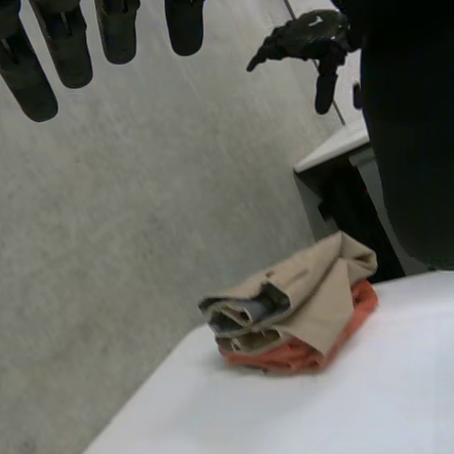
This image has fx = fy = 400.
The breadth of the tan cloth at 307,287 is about 139 mm.
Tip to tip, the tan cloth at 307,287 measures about 273 mm.
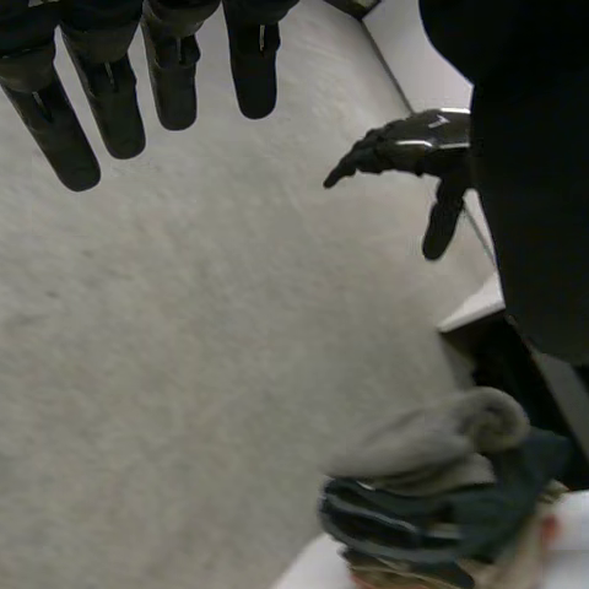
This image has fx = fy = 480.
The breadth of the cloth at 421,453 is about 97 mm.
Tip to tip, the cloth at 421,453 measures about 245 mm.
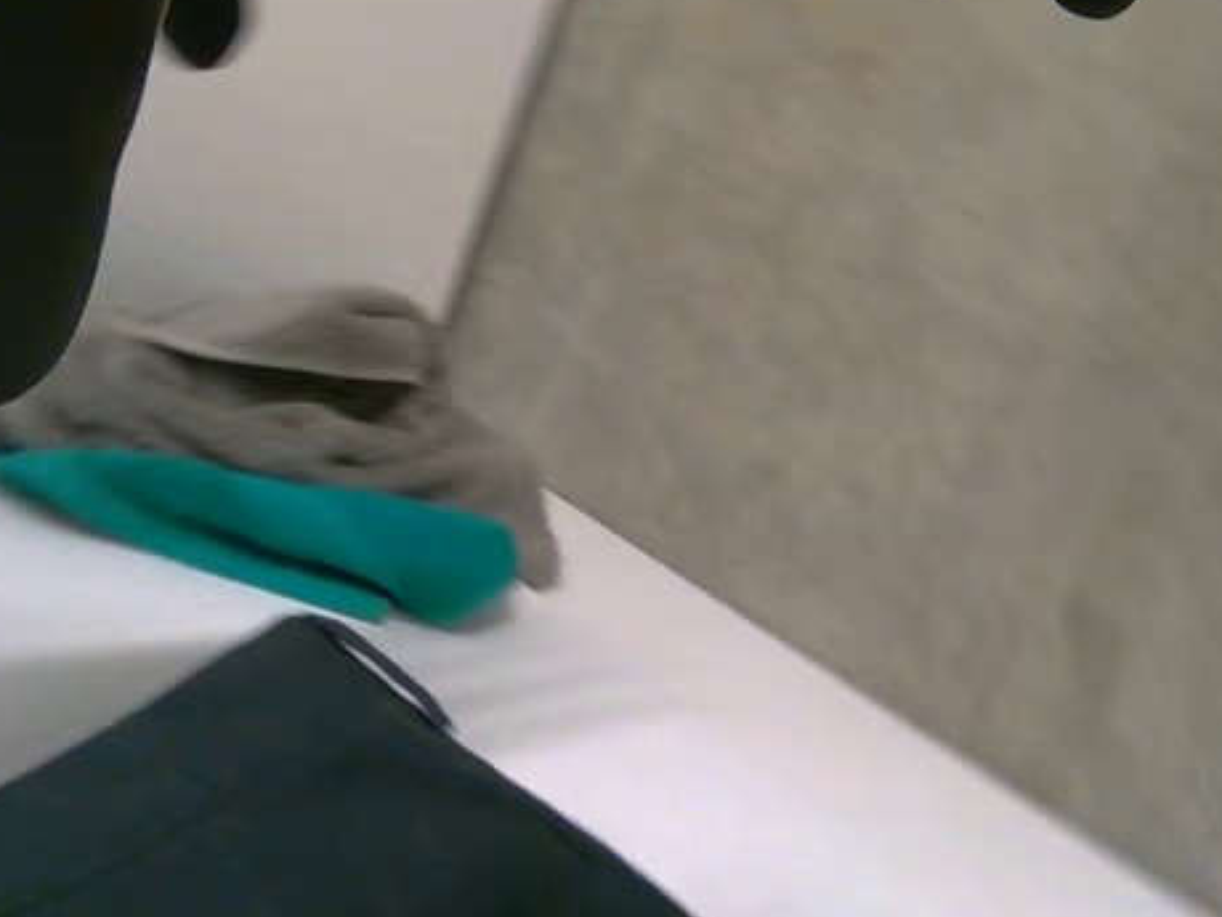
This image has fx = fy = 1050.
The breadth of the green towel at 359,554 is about 51 mm.
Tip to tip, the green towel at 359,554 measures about 255 mm.
